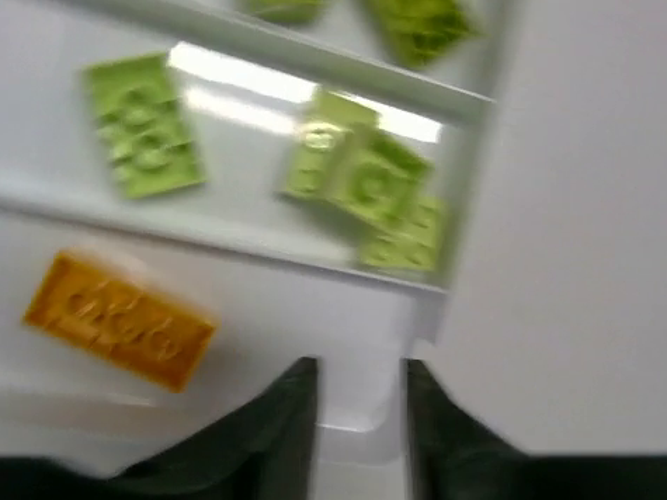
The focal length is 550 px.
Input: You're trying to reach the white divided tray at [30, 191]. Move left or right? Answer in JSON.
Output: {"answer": "left"}
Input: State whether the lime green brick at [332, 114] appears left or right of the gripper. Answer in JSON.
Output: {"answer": "left"}
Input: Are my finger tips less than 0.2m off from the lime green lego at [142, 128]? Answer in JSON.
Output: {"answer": true}
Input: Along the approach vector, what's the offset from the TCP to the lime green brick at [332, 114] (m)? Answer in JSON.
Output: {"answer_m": 0.121}
